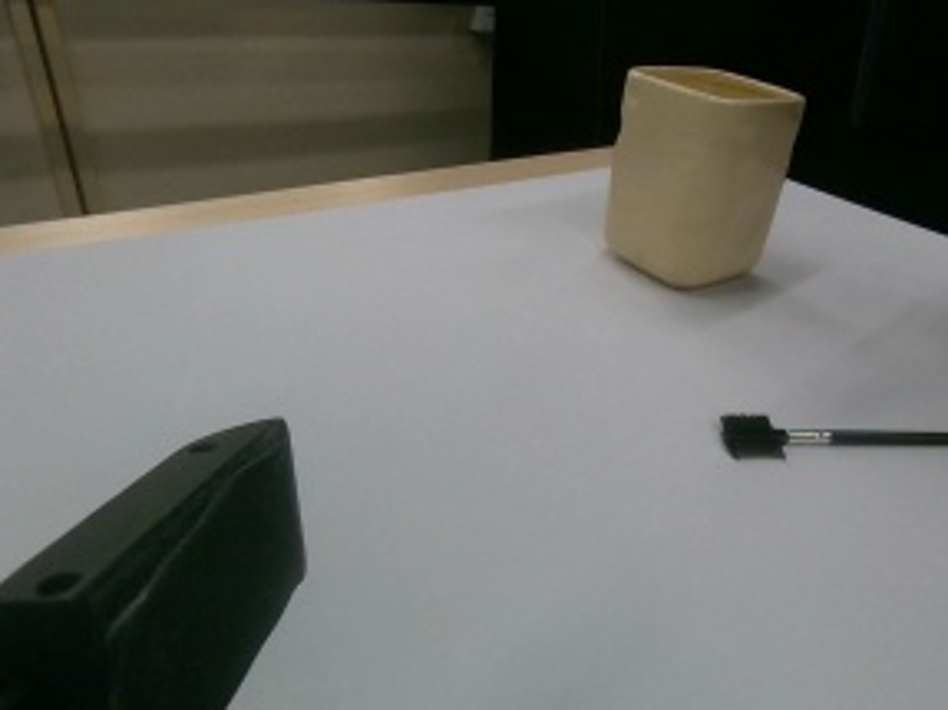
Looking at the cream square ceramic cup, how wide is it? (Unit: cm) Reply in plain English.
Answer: The cream square ceramic cup is roughly 10 centimeters across.
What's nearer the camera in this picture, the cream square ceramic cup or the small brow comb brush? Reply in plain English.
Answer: In the comparison between the cream square ceramic cup and the small brow comb brush, the closer to the camera is the small brow comb brush.
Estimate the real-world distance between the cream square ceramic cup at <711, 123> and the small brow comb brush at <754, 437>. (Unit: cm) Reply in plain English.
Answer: As the crow flies, the cream square ceramic cup at <711, 123> to the small brow comb brush at <754, 437> is 17 centimeters.
